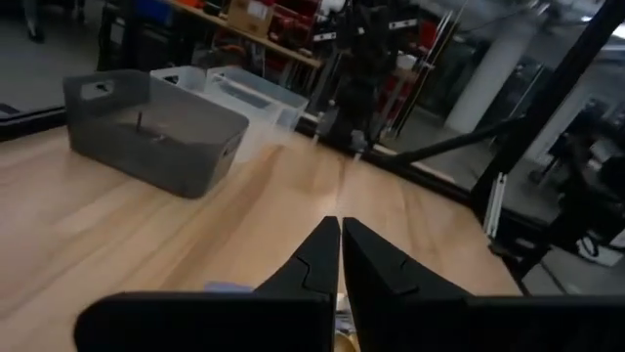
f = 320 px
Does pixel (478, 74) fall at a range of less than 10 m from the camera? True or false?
True
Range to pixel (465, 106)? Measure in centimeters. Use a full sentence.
In camera coordinates, pixel (465, 106) has a depth of 453.0 cm.
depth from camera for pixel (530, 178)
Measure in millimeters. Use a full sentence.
Pixel (530, 178) is at a depth of 4627 mm.
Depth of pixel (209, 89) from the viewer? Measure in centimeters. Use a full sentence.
Relative to the camera, pixel (209, 89) sits at a depth of 62.1 cm.
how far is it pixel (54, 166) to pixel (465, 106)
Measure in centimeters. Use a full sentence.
A straight line from pixel (54, 166) to pixel (465, 106) would be 496.3 cm long.
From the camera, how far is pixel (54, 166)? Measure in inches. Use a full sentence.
The range from the camera to pixel (54, 166) is 13.6 in.
